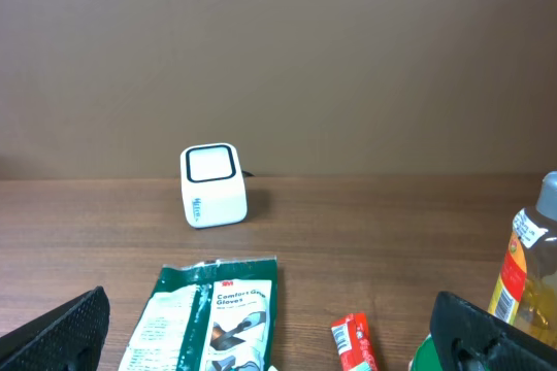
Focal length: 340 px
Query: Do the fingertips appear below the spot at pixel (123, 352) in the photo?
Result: No
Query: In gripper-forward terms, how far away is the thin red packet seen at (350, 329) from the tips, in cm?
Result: About 13.8 centimeters
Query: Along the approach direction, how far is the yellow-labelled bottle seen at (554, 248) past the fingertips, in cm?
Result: About 10.8 centimeters
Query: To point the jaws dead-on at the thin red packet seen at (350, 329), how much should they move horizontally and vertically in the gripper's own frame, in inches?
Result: Right 2.7 inches, down 6.4 inches
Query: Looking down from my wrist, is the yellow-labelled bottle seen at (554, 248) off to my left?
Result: No
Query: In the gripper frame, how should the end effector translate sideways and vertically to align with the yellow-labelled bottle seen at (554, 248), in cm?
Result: Right 18.4 centimeters, down 5.6 centimeters
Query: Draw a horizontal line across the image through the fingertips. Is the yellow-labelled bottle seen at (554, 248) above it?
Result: Yes
